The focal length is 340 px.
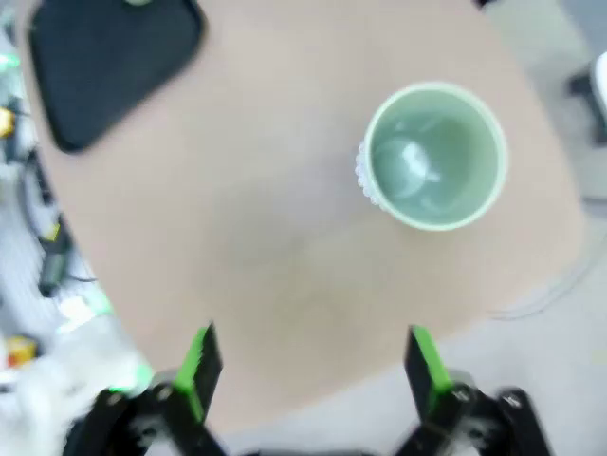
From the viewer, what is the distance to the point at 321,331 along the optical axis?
0.380m

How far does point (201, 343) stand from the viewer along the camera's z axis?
0.124 m

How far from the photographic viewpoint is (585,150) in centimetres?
111.8

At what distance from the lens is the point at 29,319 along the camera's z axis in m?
0.618

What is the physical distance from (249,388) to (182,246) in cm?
19.4

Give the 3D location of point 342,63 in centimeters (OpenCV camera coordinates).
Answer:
(3.9, -18.6, 33.1)

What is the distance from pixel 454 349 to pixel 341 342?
1.111 m

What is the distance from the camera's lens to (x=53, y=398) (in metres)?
0.370

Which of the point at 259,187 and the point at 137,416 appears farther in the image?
the point at 259,187

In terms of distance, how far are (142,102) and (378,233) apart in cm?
31.8

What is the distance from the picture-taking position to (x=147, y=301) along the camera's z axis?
0.399m

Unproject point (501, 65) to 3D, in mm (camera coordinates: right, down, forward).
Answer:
(219, -195, 308)

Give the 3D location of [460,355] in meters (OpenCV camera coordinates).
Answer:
(0.640, 0.481, 1.277)

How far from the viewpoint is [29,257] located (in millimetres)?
590

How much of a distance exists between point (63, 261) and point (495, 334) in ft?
4.859

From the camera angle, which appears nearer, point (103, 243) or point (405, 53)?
point (405, 53)

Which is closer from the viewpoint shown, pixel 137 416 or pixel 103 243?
pixel 137 416

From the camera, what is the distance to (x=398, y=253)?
14.06 inches

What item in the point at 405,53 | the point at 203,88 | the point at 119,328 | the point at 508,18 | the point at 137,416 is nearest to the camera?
the point at 137,416

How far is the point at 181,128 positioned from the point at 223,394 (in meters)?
0.332

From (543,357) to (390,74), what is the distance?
1.520 metres

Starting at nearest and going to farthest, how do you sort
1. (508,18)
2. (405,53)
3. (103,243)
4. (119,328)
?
(405,53)
(103,243)
(119,328)
(508,18)

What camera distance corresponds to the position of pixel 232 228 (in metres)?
0.373
